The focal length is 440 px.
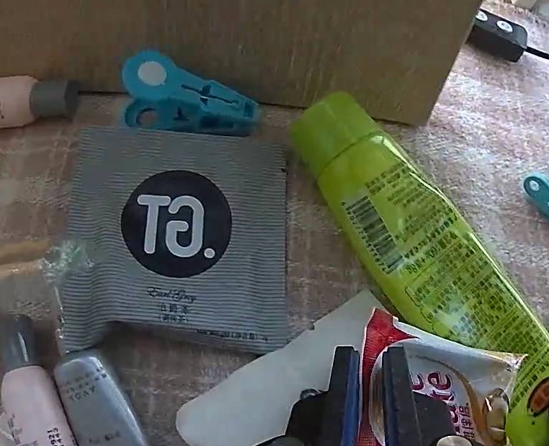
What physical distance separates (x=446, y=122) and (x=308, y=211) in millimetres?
74

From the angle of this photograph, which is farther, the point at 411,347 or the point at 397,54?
the point at 397,54

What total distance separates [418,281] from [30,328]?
12.8 centimetres

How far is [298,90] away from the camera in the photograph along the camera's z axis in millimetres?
162

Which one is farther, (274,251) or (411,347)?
(274,251)

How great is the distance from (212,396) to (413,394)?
0.057 meters

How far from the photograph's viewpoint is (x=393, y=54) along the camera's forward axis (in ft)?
0.469

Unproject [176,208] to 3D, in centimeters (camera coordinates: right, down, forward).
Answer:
(-3.3, -0.5, 14.8)

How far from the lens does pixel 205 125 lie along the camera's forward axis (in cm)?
15.8

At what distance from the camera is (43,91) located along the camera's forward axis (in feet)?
0.501

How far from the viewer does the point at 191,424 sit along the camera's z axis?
0.113 metres

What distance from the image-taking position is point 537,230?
158mm

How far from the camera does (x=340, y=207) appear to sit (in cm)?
14.0

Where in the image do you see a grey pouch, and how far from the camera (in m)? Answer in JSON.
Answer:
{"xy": [177, 232], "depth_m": 0.145}

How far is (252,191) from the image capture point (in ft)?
0.507

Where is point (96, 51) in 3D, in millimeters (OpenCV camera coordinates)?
(-70, -64, 150)

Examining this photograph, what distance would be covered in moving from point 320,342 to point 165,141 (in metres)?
0.090

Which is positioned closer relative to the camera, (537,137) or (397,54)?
(397,54)
